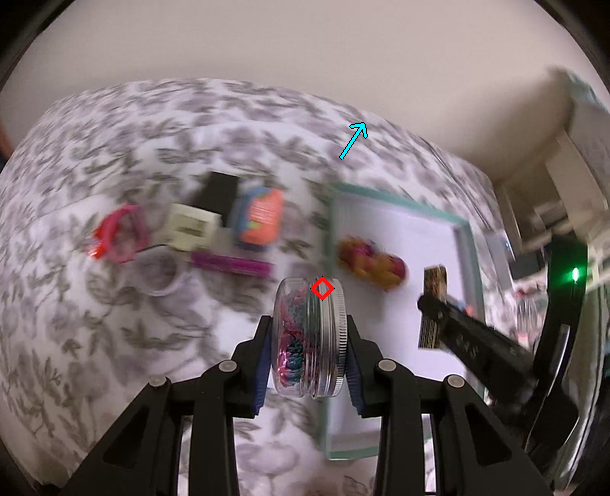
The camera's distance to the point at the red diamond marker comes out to 115 mm.
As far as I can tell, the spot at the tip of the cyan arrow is 358 mm from the camera.
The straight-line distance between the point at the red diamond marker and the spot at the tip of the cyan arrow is 368 mm.
